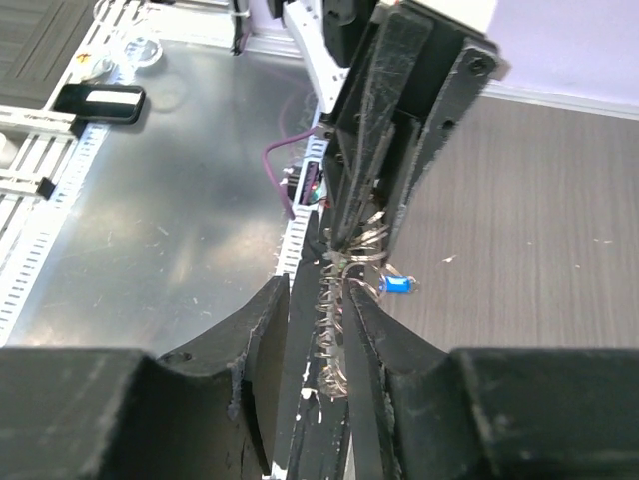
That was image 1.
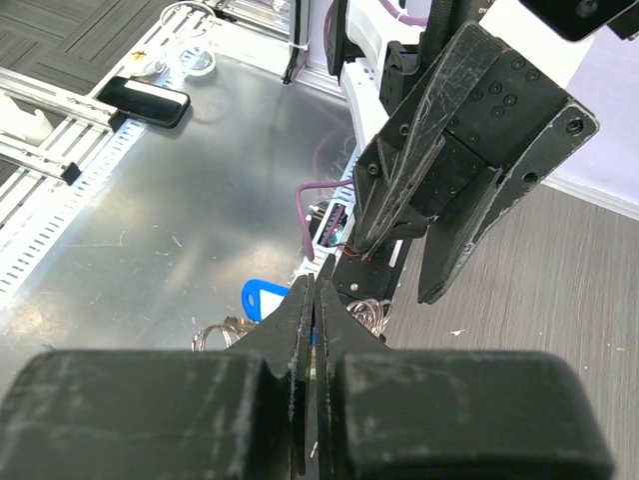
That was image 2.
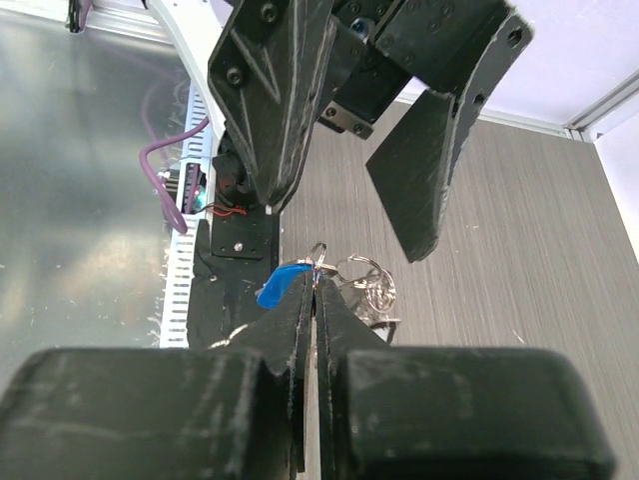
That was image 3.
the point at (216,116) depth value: 42.8 cm.
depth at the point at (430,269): 59.6 cm.
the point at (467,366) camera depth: 3.4 cm.
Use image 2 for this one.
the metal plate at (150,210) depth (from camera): 58.8 cm.
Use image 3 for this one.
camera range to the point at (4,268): 42.7 cm.
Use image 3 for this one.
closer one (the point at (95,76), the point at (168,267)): The point at (168,267).
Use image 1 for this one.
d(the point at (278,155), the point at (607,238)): 51.7 cm.
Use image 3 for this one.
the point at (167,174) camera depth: 52.8 cm.
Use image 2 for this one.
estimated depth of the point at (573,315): 57.6 cm.
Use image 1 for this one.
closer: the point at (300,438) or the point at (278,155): The point at (300,438).
